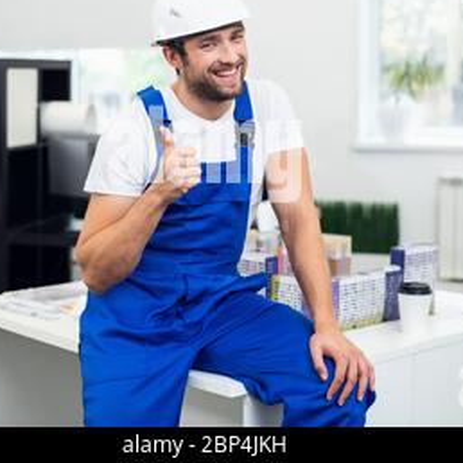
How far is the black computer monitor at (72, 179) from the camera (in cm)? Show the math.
Edges: (92, 133), (76, 216)
Actual size ~ 36.1 cm
Size in the image = sqrt((92 - 76)**2 + (216 - 133)**2) = 85 px
Focal length ~ 1050 px
Depth = focal length * actual size / size in the image = 1050 * 36.1 / 85 = 445.9 cm
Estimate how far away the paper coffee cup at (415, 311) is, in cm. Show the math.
Edges: (415, 281), (415, 334)
Actual size ~ 12.7 cm
Size in the image = 334 - 281 = 53 px
Depth = focal length * actual size / size in the image = 1050 * 12.7 / 53 = 251.6 cm
